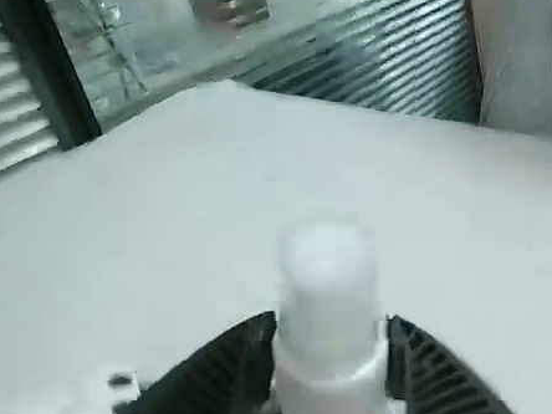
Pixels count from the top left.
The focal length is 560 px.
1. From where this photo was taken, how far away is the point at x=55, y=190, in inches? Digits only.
21.5
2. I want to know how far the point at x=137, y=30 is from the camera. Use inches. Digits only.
29.8
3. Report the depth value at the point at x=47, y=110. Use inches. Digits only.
26.1
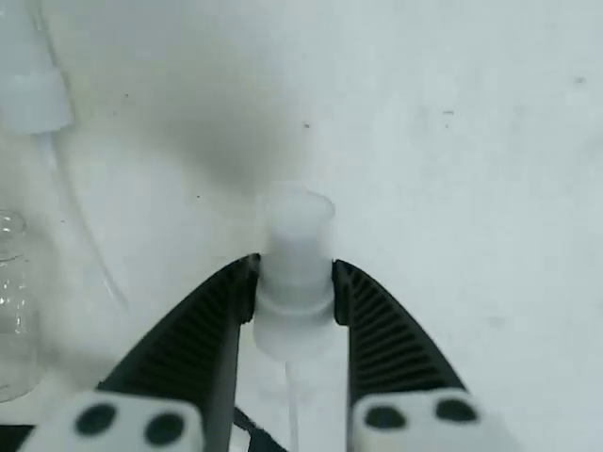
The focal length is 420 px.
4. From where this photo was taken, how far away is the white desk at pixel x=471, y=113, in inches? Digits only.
5.2
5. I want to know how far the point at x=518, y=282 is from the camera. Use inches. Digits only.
6.7
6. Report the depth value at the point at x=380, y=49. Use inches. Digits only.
4.9
